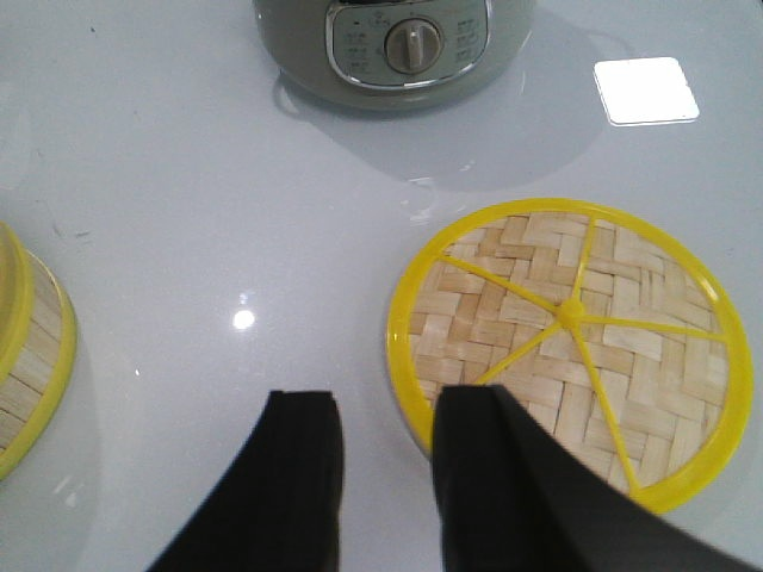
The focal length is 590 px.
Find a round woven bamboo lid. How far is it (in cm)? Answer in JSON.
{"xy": [560, 300], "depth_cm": 36.1}
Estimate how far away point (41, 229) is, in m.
0.47
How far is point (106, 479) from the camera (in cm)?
35.9
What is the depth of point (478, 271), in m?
0.39
